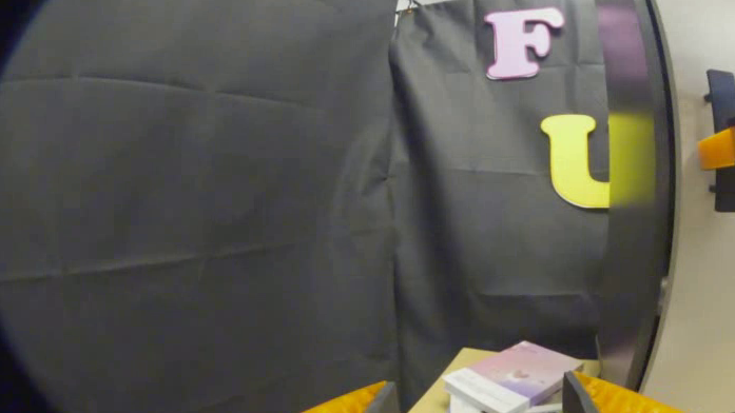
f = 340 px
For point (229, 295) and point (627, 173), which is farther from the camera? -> point (229, 295)
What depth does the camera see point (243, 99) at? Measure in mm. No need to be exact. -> 763 millimetres
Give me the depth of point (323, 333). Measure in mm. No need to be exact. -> 913 millimetres
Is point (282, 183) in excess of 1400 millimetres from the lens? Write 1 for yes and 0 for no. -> 0
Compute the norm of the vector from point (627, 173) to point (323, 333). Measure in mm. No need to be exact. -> 878 millimetres
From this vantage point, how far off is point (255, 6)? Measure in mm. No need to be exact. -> 744 millimetres
